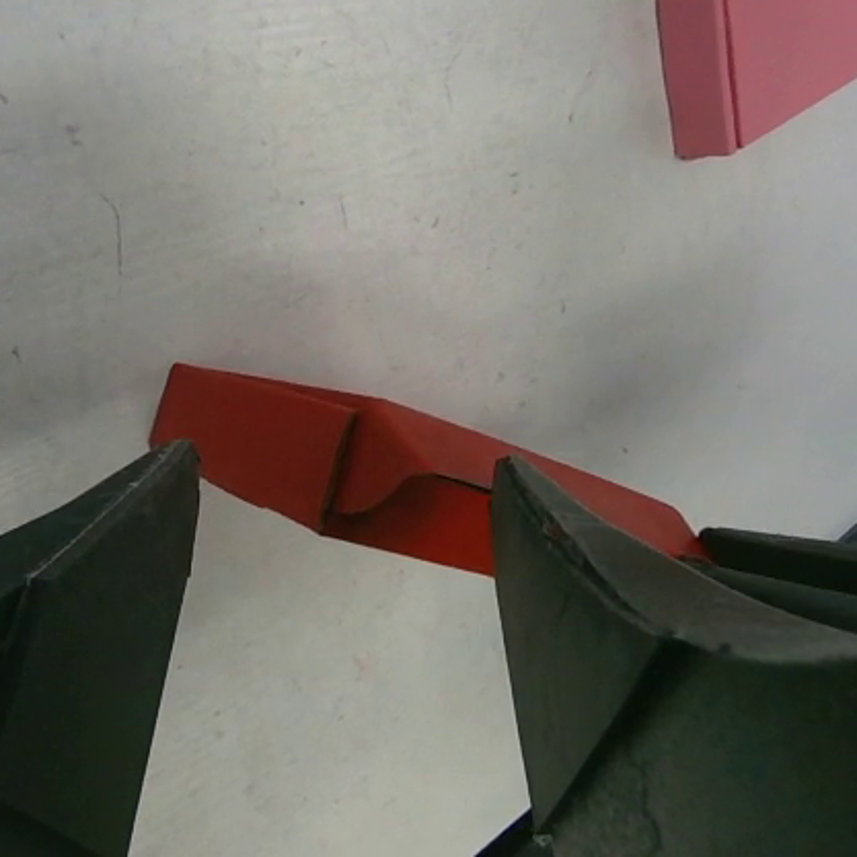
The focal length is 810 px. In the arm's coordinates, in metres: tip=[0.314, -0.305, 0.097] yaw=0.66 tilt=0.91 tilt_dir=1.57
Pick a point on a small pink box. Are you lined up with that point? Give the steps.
Small pink box: at (771, 3)
Spot straight below the gripper: (254, 427)
Gap right in the image ≈ 0.232 m
Gap up in the image ≈ 0.121 m
Image right, in the arm's axes = (cos(yaw), sin(yaw)) = (cos(0.66), sin(0.66)) = (0.790, 0.613)
Image up, in the arm's axes = (-sin(yaw), cos(yaw)) = (-0.613, 0.790)
Move = gap right * image right + gap up * image up = 0.232 * (0.790, 0.613) + 0.121 * (-0.613, 0.790) = (0.109, 0.238) m
New position = tip + move = (0.314, -0.305) + (0.109, 0.238) = (0.423, -0.067) m
Distance to move = sqrt(0.109^2 + 0.238^2) = 0.262 m
Lined up (within 0.02 m)? 0.262 >= 0.02, so no
